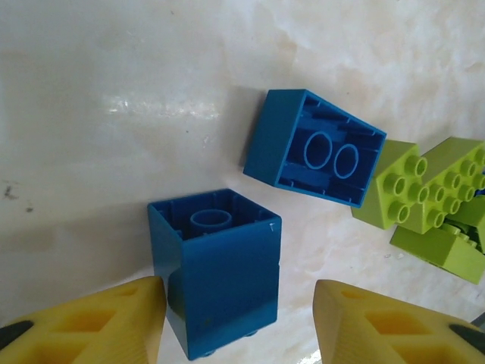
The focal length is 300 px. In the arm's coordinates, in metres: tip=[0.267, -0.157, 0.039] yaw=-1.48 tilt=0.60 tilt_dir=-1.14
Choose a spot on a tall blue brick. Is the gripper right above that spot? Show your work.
Tall blue brick: at (220, 274)
Going straight down, the gripper lands at: (240, 293)
Error right in the picture ≈ -0.010 m
Error up in the picture ≈ 0.013 m
Picture right, in the arm's axes = (cos(yaw), sin(yaw)) = (cos(-1.48), sin(-1.48)) = (0.091, -0.996)
Picture up, in the arm's axes = (-sin(yaw), cos(yaw)) = (0.996, 0.091)
Move = error right * picture right + error up * picture up = -0.010 * (0.091, -0.996) + 0.013 * (0.996, 0.091) = (0.012, 0.011) m
Goal = tip + move = (0.267, -0.157) + (0.012, 0.011) = (0.279, -0.146) m
Distance to move = sqrt(0.012^2 + 0.011^2) = 0.016 m
Lined up (within 0.02 m)? 0.016 < 0.02, so yes
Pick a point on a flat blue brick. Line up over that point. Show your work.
Flat blue brick: at (314, 148)
Going straight down, the gripper lands at: (240, 293)
Error right in the picture ≈ 0.037 m
Error up in the picture ≈ 0.042 m
Picture right, in the arm's axes = (cos(yaw), sin(yaw)) = (cos(-1.48), sin(-1.48)) = (0.091, -0.996)
Picture up, in the arm's axes = (-sin(yaw), cos(yaw)) = (0.996, 0.091)
Move = error right * picture right + error up * picture up = 0.037 * (0.091, -0.996) + 0.042 * (0.996, 0.091) = (0.045, -0.033) m
Goal = tip + move = (0.267, -0.157) + (0.045, -0.033) = (0.312, -0.190) m
Distance to move = sqrt(0.045^2 + (-0.033)^2) = 0.056 m
Lined up before the move (within 0.02 m)? 0.056 >= 0.02, so no
